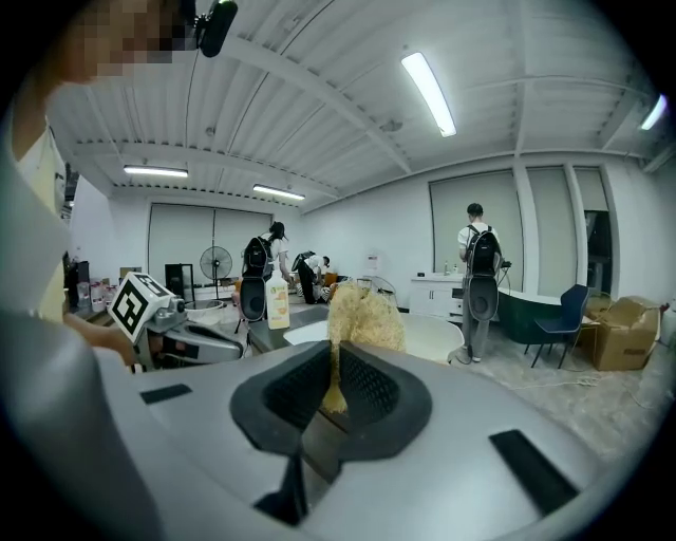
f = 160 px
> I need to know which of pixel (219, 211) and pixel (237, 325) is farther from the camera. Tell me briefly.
Pixel (219, 211) lies farther out.
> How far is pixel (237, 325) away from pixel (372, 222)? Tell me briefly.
It comes to 3.33 m.
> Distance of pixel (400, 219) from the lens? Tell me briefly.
3.07 m from the camera.
